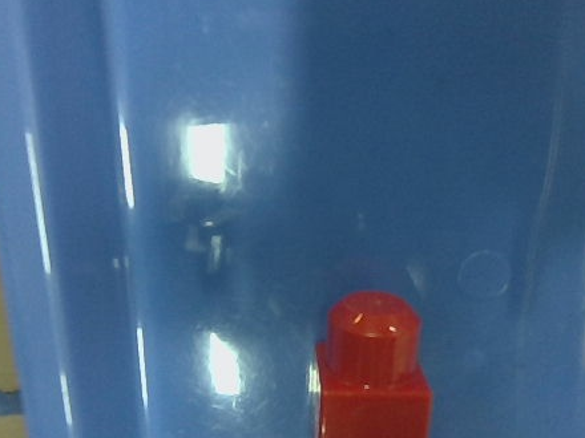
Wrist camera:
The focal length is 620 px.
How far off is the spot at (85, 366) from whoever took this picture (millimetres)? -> Roughly 201 millimetres.
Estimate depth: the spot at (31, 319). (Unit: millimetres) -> Roughly 187 millimetres.
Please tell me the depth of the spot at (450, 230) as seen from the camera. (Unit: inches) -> It's roughly 8.1 inches from the lens.
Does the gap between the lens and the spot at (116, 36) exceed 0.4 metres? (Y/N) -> N
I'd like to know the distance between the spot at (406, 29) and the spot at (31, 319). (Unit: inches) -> I'd say 5.5 inches.
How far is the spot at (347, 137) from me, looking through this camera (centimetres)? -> Maybe 19.4 centimetres.
